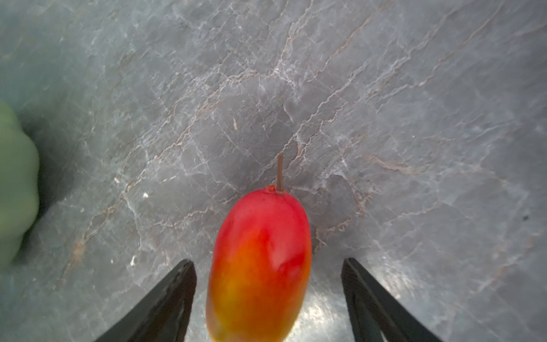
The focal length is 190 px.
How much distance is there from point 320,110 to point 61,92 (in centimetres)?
23.1

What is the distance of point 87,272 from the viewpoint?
0.157m

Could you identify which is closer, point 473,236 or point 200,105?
point 473,236

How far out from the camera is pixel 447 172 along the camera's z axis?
110 millimetres

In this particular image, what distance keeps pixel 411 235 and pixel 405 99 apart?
0.077 metres

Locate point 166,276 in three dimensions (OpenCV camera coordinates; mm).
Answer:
(-43, 43, 80)

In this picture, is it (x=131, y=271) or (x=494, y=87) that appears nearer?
(x=494, y=87)

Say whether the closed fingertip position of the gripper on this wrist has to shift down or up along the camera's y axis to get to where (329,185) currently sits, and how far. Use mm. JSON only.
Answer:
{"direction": "up", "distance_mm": 39}

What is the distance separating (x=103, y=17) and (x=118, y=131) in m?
0.100

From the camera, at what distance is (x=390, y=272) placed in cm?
11.3

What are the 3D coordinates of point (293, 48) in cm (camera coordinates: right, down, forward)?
(1.7, -7.7, 13.4)

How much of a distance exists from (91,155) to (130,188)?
4.9 centimetres

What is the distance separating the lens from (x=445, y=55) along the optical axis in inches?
4.52

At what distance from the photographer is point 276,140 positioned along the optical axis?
13.2 centimetres

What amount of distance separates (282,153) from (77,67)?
0.203 metres

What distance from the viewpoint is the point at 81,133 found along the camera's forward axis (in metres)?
0.167

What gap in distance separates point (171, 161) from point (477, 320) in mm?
209

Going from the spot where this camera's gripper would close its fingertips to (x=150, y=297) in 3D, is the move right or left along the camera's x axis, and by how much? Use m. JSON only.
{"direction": "left", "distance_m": 0.044}

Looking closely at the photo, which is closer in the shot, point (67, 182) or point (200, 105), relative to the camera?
point (200, 105)

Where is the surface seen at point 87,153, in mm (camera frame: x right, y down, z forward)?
(-157, -10, 164)

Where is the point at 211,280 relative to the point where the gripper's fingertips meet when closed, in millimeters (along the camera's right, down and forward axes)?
(-30, 4, 2)

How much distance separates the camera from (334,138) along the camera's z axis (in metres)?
0.124

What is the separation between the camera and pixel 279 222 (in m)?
0.093

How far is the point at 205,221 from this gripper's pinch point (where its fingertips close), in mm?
66

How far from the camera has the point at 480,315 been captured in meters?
0.103
